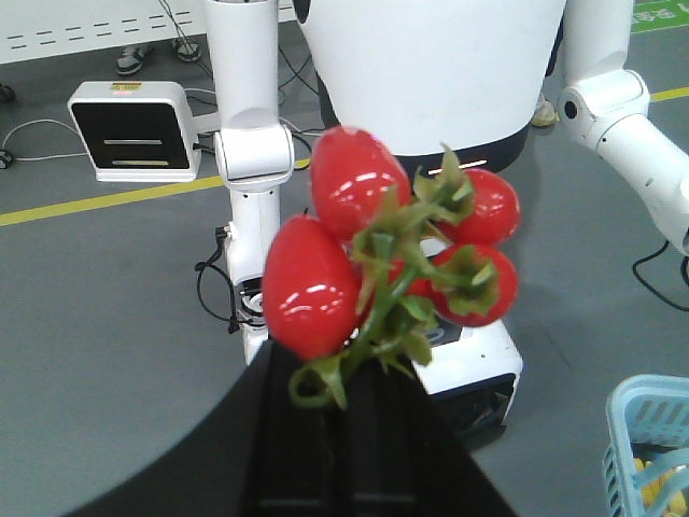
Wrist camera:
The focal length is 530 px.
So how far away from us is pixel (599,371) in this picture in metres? 1.35 meters
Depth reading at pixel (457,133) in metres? 0.63 meters
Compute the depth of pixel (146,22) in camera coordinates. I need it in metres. 1.90 meters
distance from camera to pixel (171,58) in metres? 2.60 meters
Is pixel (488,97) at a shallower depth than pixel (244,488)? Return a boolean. False
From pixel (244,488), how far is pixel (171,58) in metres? 2.79 meters
